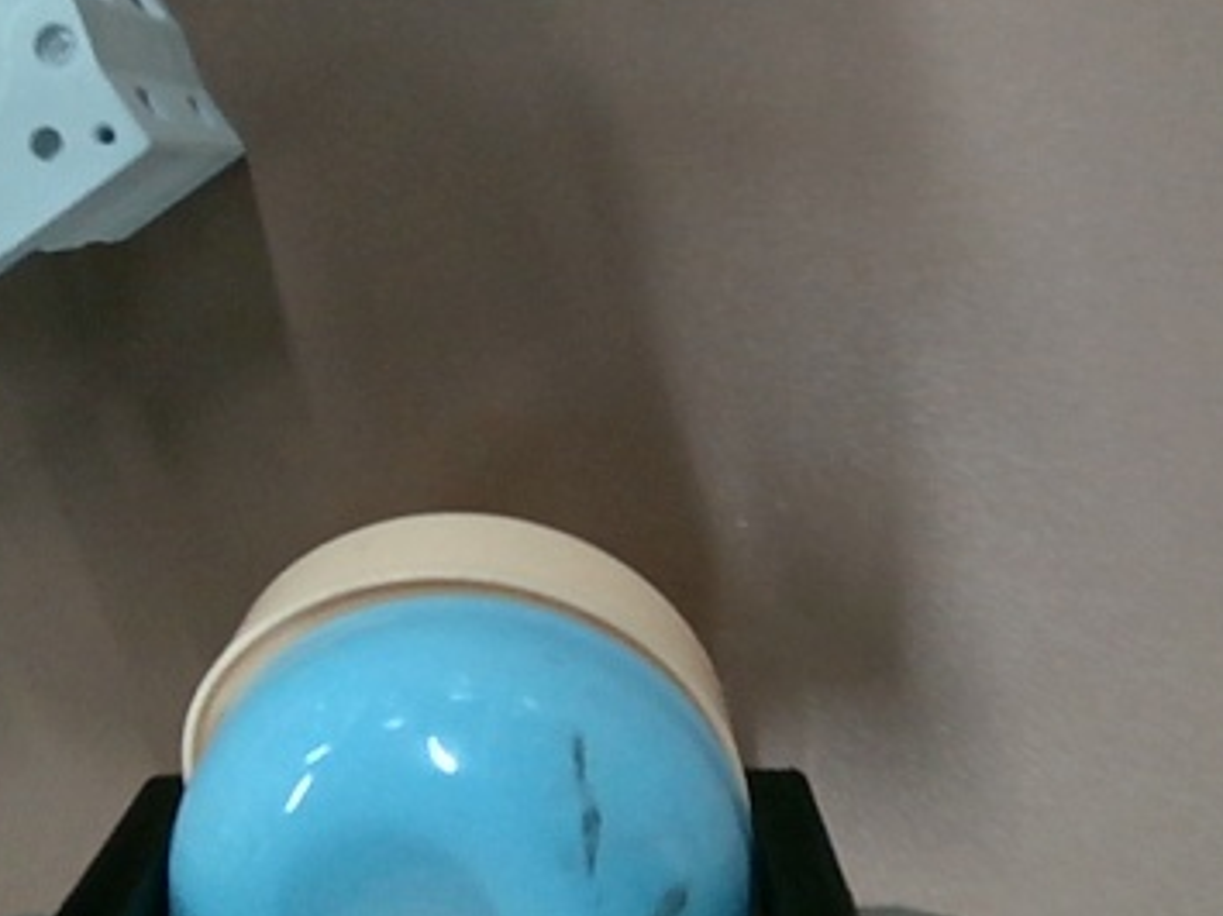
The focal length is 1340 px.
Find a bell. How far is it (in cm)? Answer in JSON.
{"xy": [463, 841], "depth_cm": 11.6}
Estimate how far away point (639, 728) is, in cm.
12.4
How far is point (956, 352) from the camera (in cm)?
16.1
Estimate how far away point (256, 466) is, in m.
0.166
